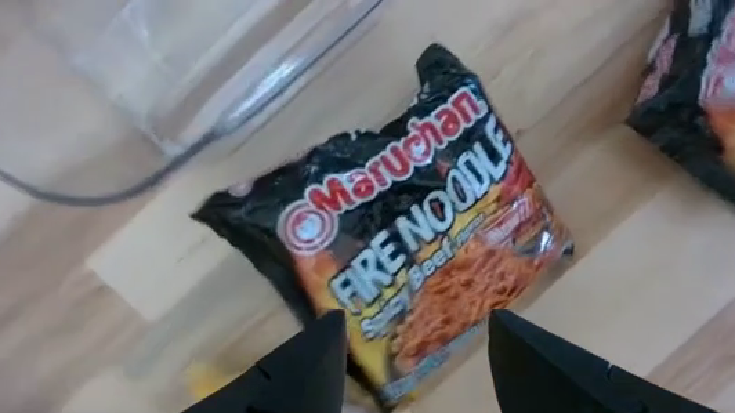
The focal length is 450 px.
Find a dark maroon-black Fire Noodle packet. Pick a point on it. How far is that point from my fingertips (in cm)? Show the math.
Where the fingertips would meet: at (416, 331), depth ≈ 11.0 cm
Dark maroon-black Fire Noodle packet: at (413, 256), depth ≈ 18.6 cm
Ahead = object depth - fingertip depth = 18.6 - 11.0 = 7.6 cm
Right of the fingertips ≈ 0.6 cm
Down from the fingertips ≈ -1.8 cm
Straight-line distance = √(ahead² + right² + down²) = √(7.6² + 0.6² + (-1.8)²) = 7.8 cm
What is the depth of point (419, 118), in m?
0.174
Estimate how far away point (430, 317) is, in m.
0.194
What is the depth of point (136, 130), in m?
0.209
